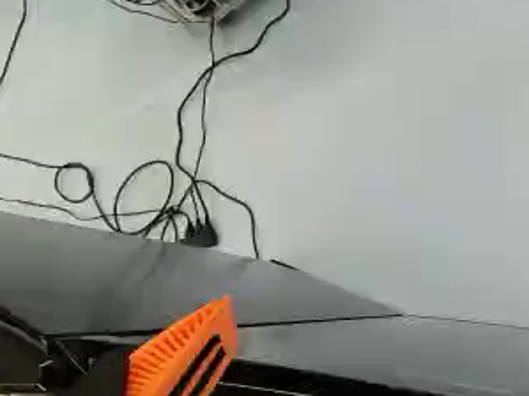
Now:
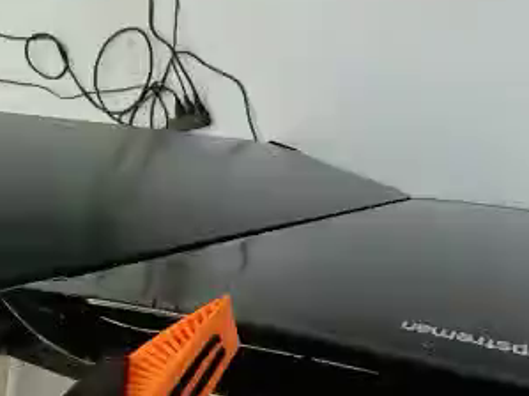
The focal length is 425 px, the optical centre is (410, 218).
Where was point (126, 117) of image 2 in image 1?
[138, 236]
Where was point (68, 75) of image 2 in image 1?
[90, 199]
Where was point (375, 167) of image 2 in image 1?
[370, 285]
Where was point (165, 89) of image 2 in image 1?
[179, 212]
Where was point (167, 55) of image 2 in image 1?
[186, 184]
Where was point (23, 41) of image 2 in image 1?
[55, 169]
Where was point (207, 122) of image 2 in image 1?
[214, 243]
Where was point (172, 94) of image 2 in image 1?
[185, 217]
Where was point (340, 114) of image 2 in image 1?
[340, 236]
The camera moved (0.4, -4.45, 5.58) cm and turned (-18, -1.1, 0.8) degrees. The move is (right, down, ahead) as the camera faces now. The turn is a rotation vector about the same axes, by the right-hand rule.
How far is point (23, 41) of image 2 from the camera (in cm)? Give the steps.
In image 1: (55, 169)
Lens distortion: too large to triangulate
Depth by eye ≈ 130.4 cm
